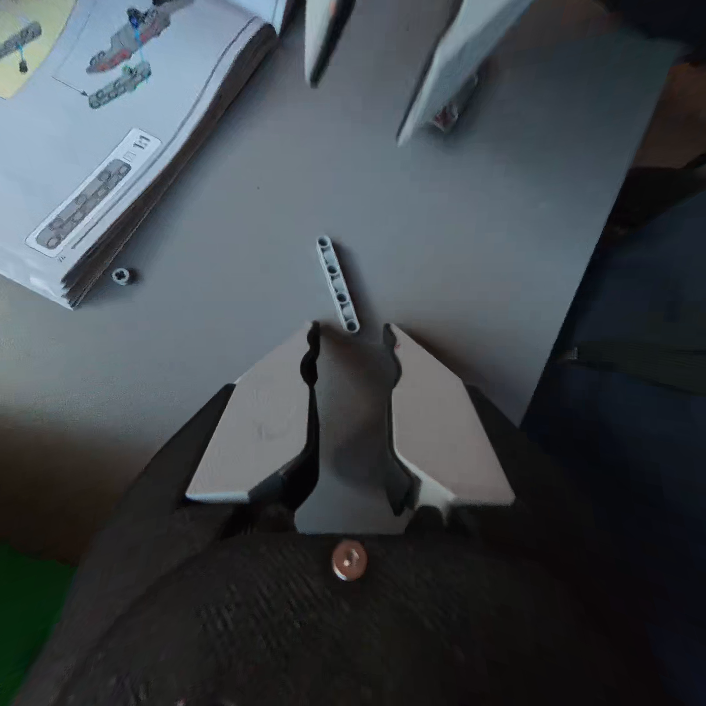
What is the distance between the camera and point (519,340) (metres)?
About 0.171m

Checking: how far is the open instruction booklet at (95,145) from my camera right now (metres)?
About 0.150m

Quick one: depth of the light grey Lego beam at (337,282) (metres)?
About 0.159m

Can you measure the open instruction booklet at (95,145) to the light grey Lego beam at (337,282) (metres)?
About 0.140m

